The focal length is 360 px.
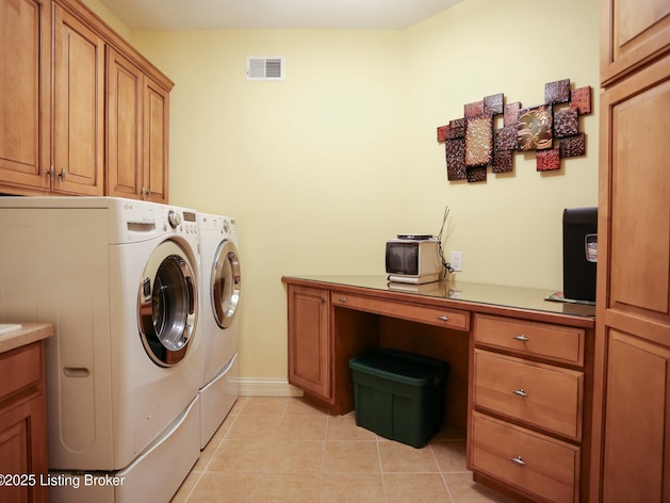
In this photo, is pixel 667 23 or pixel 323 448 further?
pixel 323 448

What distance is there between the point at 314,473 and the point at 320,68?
2.58m

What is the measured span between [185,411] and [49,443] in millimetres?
557

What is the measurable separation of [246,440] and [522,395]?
4.96 ft

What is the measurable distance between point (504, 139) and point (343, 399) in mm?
1903

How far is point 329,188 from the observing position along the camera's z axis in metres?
2.65

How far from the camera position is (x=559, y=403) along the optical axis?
1361mm

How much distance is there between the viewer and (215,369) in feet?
7.03

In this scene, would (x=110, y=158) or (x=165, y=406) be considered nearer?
(x=165, y=406)

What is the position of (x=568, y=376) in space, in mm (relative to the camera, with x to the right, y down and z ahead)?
(869, 467, 1340)

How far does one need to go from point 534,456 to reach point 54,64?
8.66 ft

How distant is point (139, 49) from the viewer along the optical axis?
2.64 m

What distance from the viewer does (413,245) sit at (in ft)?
6.78

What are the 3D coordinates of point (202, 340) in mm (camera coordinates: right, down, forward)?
(-717, 483, 1943)

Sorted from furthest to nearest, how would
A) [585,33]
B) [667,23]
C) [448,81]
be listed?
1. [448,81]
2. [585,33]
3. [667,23]

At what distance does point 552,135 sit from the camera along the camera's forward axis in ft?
6.17

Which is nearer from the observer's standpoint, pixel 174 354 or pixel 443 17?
pixel 174 354

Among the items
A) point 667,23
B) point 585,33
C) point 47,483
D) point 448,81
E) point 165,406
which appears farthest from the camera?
point 448,81

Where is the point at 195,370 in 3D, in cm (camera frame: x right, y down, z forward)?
(-70, 60, 181)

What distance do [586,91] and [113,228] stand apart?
219 centimetres

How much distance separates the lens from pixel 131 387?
1.27 meters

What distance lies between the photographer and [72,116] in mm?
1718

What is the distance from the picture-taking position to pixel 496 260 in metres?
2.15
